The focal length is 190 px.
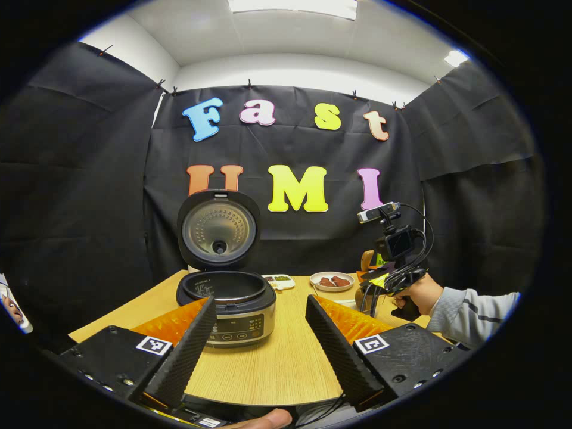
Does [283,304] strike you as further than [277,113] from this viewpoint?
No

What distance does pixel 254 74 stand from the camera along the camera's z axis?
1030mm

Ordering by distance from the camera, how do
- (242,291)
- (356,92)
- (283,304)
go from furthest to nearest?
(356,92), (283,304), (242,291)

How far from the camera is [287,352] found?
12.21 inches

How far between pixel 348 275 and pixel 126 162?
1314mm

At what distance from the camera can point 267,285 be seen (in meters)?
0.42

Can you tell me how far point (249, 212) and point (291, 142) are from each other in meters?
0.77

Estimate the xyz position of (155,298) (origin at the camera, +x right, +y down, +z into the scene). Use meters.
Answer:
(-0.443, 0.334, 0.481)

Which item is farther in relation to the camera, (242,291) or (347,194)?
(347,194)

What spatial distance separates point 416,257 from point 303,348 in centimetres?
32.3

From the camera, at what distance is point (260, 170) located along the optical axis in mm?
1034

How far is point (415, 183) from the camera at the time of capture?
3.565ft

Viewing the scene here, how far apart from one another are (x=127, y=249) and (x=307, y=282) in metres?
0.94

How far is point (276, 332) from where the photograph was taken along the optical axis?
396 millimetres

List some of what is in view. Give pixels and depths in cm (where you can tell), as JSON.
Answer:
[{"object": "table", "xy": [279, 369]}, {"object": "cooker", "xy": [227, 307], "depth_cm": 30.3}, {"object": "spoon", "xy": [364, 262], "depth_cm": 43.1}]

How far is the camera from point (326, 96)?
42.82 inches

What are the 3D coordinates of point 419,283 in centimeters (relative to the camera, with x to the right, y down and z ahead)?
(24.9, 13.9, 26.0)

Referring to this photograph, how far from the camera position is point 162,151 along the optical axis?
2.952 feet
